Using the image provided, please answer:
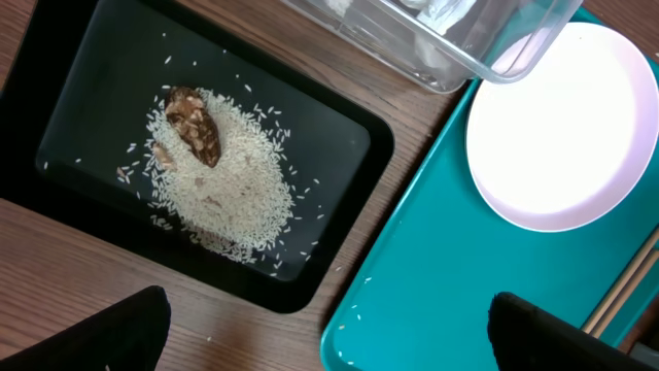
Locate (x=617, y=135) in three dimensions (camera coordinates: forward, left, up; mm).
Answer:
(320, -277, 49)

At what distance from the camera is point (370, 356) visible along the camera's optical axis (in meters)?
0.350

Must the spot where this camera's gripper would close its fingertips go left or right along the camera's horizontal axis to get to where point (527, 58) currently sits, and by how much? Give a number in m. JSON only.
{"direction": "right", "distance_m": 0.119}

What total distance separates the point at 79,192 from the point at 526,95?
406 millimetres

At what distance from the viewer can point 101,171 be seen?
0.925 ft

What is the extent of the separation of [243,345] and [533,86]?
1.223 ft

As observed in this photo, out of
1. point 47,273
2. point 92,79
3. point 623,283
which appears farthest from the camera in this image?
point 623,283

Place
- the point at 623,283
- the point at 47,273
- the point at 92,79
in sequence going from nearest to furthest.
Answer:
the point at 92,79
the point at 47,273
the point at 623,283

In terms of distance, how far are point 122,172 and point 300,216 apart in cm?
15.7

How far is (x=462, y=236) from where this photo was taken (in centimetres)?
33.3

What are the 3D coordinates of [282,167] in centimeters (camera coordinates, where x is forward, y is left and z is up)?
(29.6, 4.3, 1.7)

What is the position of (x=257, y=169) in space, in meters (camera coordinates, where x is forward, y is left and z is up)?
(0.292, 0.063, 0.015)

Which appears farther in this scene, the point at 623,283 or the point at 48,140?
the point at 623,283

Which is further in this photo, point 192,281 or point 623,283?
point 623,283

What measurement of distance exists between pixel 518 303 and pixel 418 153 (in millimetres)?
239

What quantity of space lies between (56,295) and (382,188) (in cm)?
31.5

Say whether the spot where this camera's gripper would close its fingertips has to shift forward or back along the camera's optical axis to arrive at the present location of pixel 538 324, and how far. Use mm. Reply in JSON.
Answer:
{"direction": "back", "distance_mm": 21}

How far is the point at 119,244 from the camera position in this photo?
281 mm

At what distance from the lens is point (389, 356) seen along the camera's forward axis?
0.352 metres

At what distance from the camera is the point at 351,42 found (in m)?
0.281

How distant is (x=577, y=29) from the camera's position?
286 millimetres

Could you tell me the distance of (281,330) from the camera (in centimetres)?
33.3

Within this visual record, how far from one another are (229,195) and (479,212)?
23.9 centimetres

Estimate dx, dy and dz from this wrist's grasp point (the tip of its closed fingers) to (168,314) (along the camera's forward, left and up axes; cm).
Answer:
(0.1, 4.6, -0.4)

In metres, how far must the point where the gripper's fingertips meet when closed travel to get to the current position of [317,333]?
0.269

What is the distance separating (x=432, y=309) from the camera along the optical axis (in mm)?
346

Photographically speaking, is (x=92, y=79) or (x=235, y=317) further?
(x=235, y=317)
